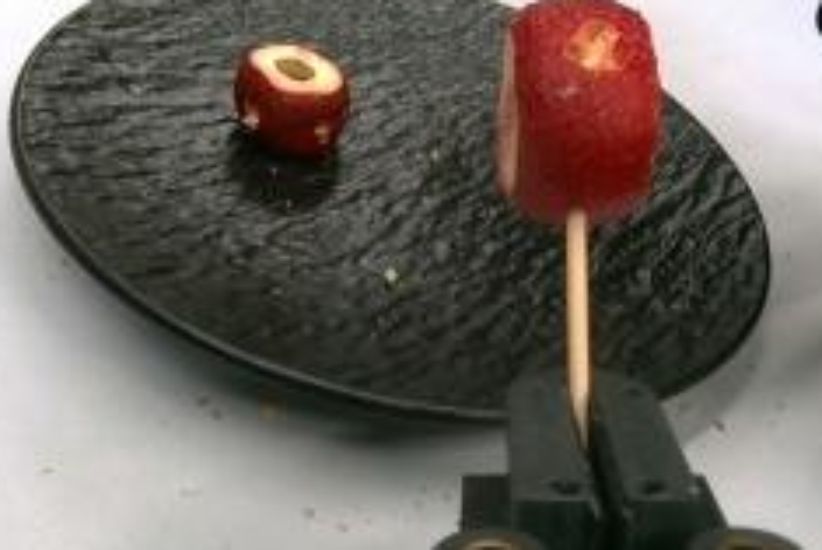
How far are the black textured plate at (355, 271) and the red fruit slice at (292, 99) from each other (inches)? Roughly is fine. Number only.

2

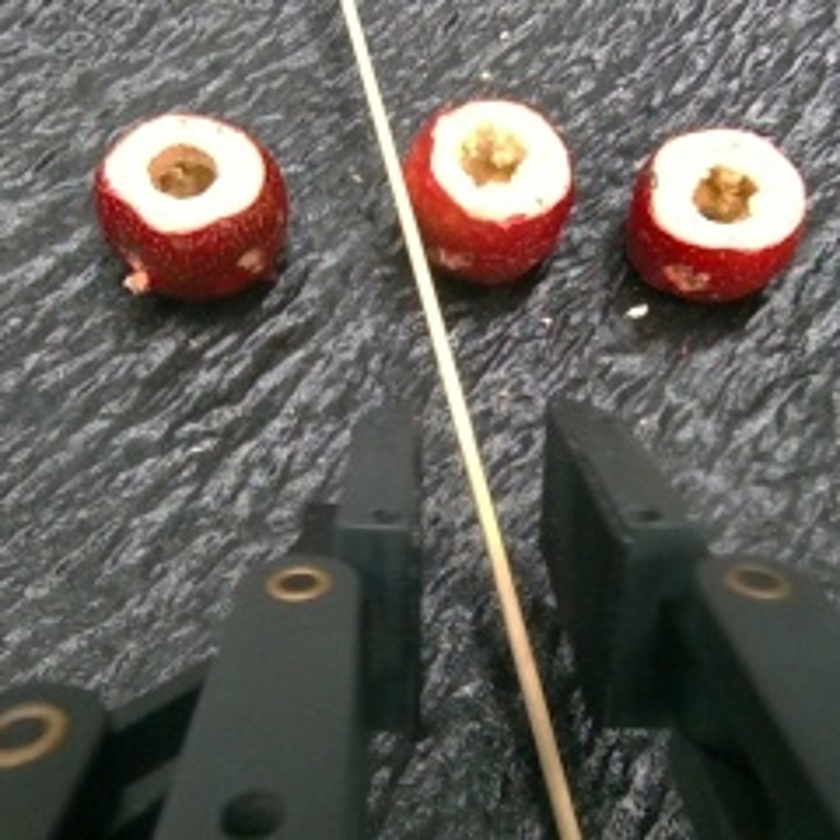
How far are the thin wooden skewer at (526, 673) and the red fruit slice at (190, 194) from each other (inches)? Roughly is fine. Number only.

4

